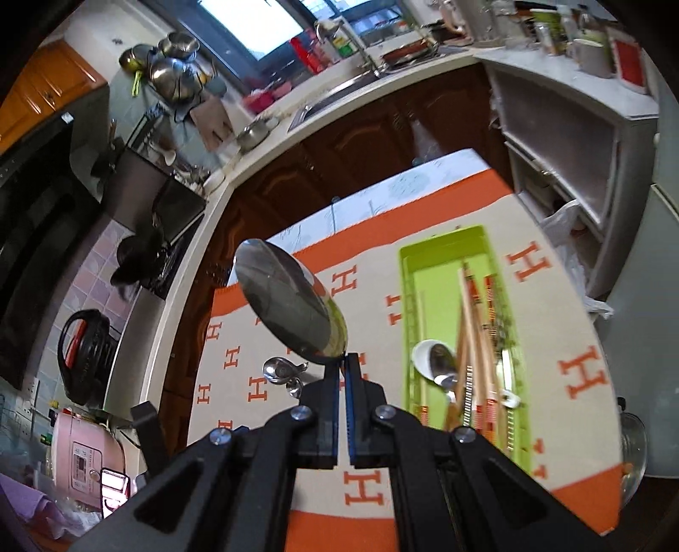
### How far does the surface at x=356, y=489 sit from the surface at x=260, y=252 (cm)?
27.6 cm

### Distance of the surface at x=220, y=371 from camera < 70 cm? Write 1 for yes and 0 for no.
1

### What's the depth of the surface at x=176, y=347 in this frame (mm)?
558 mm

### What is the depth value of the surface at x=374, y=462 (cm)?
6.7 cm

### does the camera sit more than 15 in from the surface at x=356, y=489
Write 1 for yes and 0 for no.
0

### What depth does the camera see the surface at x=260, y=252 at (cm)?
10.2 cm

